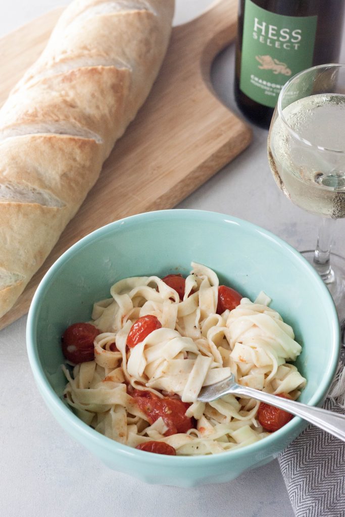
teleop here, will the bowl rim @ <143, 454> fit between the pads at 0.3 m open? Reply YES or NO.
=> YES
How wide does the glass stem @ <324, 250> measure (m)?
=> About 0.011 m across.
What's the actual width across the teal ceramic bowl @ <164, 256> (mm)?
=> About 199 mm.
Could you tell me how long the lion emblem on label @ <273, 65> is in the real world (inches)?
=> 1.2 in, roughly.
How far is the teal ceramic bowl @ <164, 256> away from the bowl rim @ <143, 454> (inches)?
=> About 6.8 in, straight-line.
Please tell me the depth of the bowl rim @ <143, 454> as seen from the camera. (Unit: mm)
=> Depth: 516 mm.
